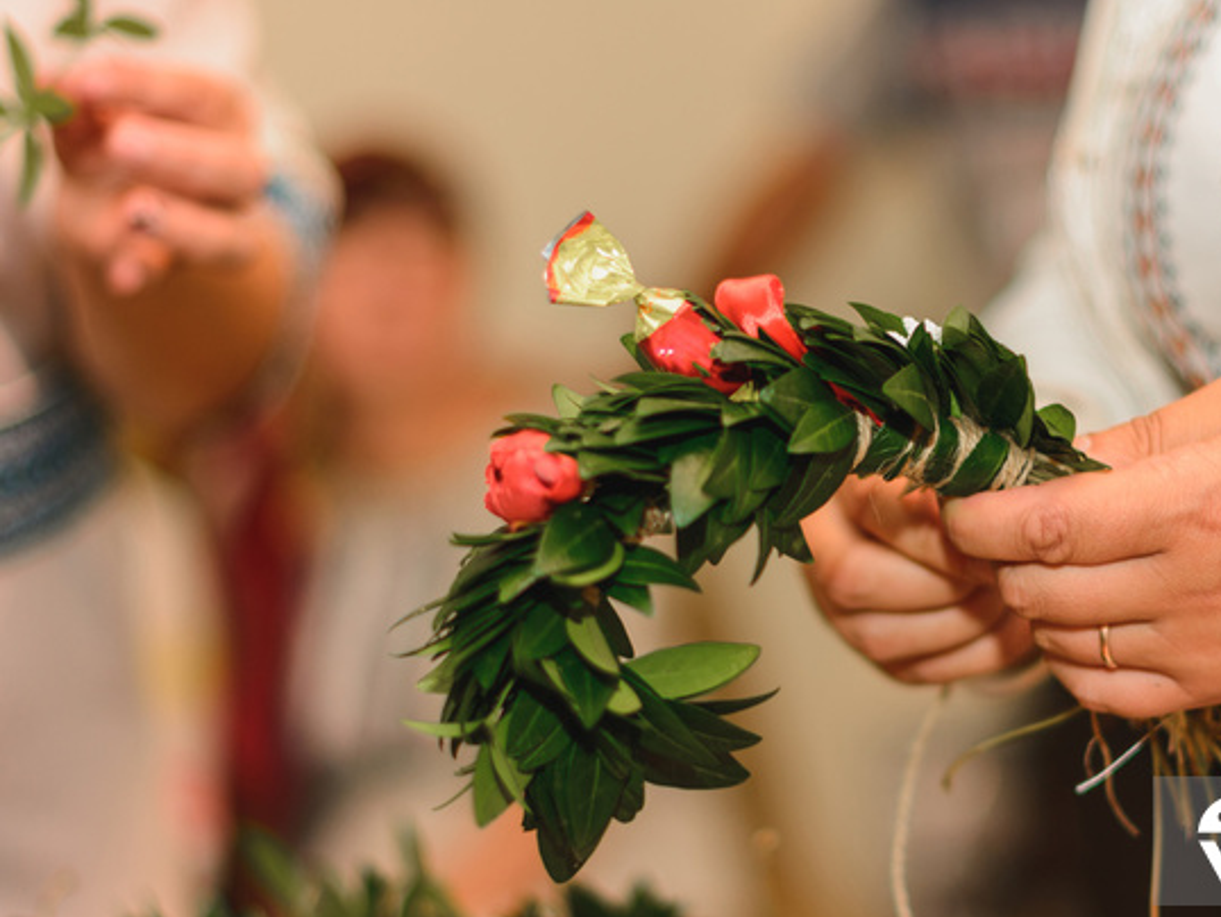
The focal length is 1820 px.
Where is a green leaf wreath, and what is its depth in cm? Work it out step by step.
Pixel: (711, 489)
Endpoints: (452, 747), (963, 312)
Apparent span = √((963 − 452)² + (747 − 312)²) = 671 px
Physical span ≈ 19.5 cm
Depth = focal length × physical span / apparent span = 1820 × 19.5 / 671 = 52.9 cm
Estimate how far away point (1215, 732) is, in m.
0.642
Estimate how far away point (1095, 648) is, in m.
0.553
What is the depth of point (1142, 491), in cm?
51.4
